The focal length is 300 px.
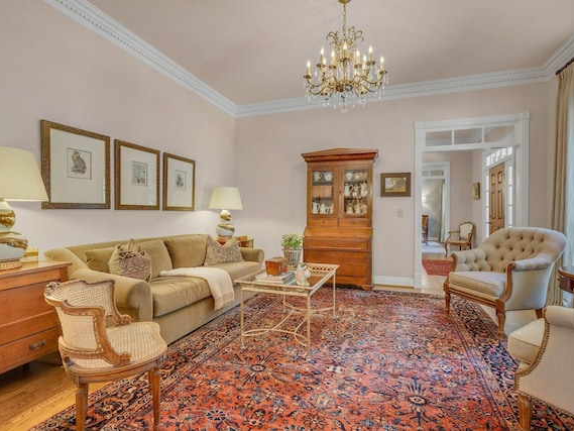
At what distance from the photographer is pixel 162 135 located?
3.71 metres

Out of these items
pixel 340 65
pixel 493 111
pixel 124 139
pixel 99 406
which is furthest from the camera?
pixel 493 111

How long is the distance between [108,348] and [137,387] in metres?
0.69

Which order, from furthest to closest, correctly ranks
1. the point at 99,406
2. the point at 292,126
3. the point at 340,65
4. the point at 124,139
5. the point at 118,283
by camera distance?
the point at 292,126
the point at 124,139
the point at 340,65
the point at 118,283
the point at 99,406

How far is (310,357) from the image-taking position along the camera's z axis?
2.29 m

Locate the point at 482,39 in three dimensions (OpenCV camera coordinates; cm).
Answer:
(210, -188, 325)

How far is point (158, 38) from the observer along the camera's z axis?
10.7 ft

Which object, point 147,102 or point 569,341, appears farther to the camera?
point 147,102

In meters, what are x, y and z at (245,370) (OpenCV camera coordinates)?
(-0.28, 1.07, 2.10)

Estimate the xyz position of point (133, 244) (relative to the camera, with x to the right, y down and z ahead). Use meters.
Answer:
(-1.41, 0.27, 2.82)

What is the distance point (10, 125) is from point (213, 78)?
2.49 meters

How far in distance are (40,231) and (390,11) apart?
3559 mm

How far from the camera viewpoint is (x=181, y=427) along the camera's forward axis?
1.55 m

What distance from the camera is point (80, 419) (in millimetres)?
1371

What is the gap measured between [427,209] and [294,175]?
7218 mm

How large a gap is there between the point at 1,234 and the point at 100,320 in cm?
107

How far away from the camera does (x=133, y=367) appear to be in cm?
142

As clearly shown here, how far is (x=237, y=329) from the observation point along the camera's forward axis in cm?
283

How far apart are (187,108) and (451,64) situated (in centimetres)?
345

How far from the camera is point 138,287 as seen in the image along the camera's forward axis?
2156mm

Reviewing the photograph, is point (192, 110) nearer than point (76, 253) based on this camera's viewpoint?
No

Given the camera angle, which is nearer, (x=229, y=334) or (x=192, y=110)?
(x=229, y=334)

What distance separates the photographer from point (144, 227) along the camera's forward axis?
348 cm
